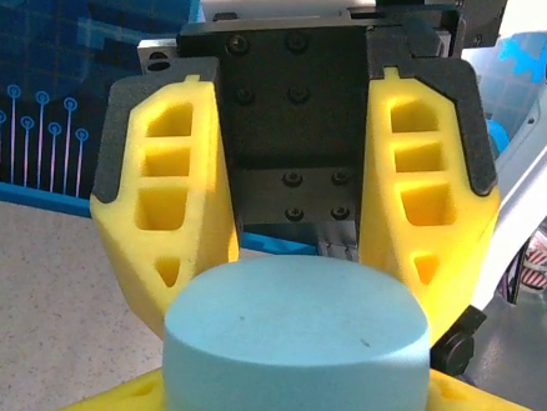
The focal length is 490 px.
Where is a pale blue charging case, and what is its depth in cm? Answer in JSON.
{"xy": [296, 370], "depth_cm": 5.9}
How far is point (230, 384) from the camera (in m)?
0.061
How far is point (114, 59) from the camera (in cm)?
62.7
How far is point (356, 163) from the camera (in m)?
0.156
